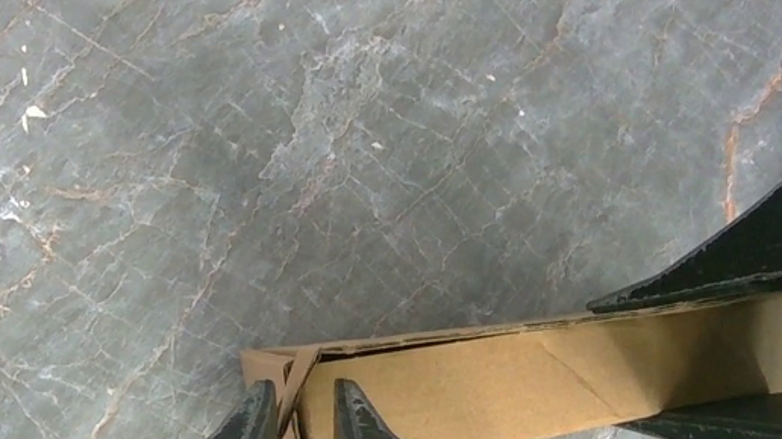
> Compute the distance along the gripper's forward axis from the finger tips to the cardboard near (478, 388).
1.2 cm
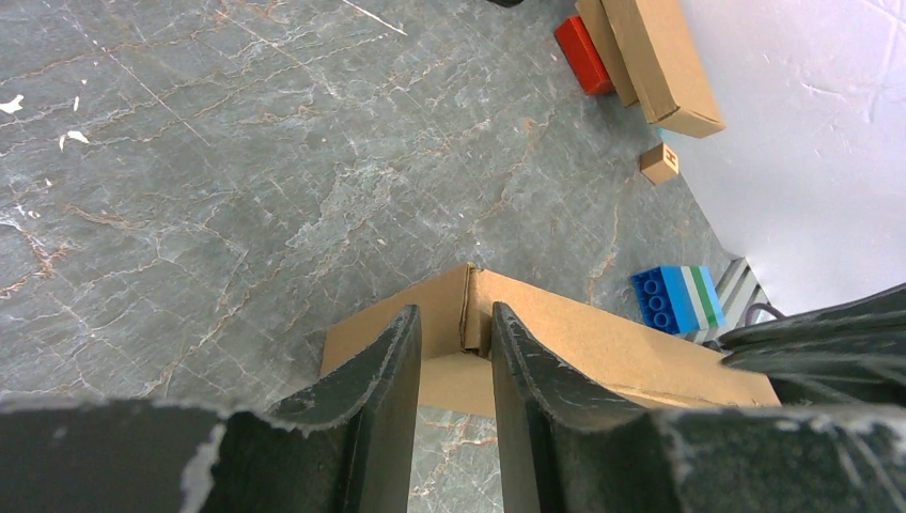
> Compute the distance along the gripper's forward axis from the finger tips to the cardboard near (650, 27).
39.1 cm
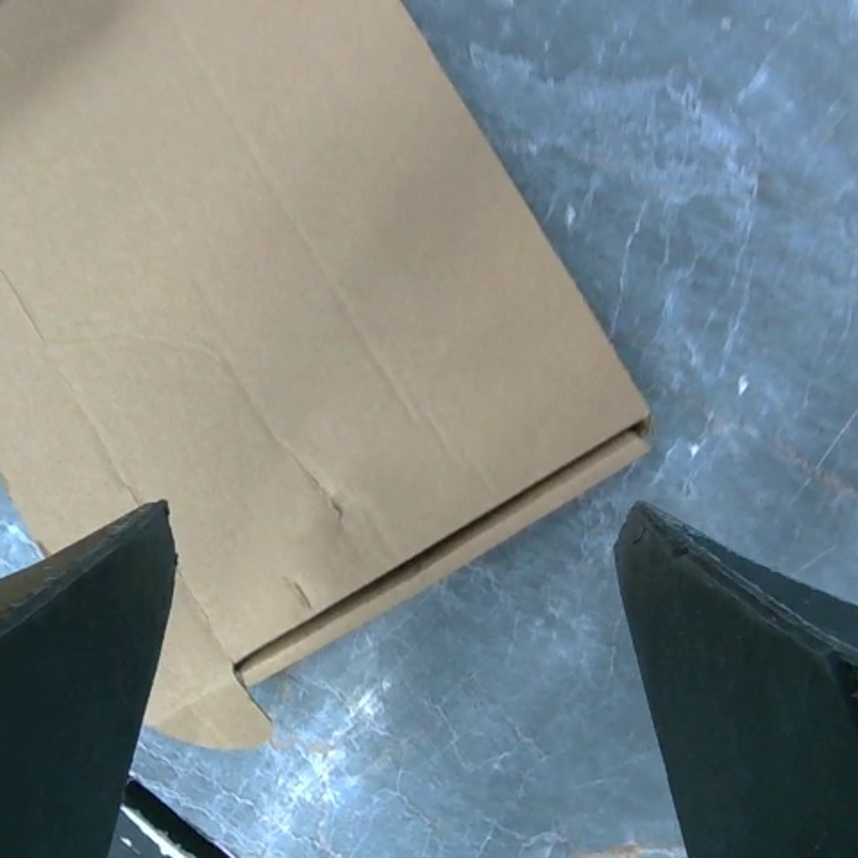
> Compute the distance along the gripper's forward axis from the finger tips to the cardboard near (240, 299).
7.9 cm
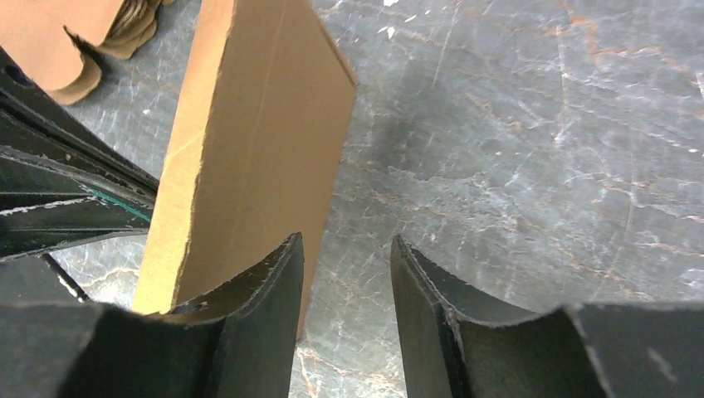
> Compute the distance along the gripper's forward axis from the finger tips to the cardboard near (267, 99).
6.3 cm
